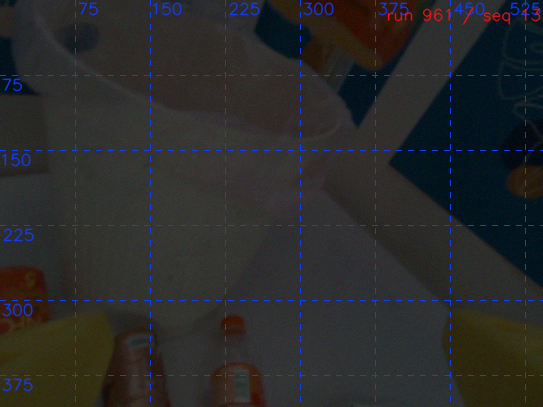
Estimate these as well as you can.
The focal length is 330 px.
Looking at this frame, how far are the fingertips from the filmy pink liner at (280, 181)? 15.7 centimetres
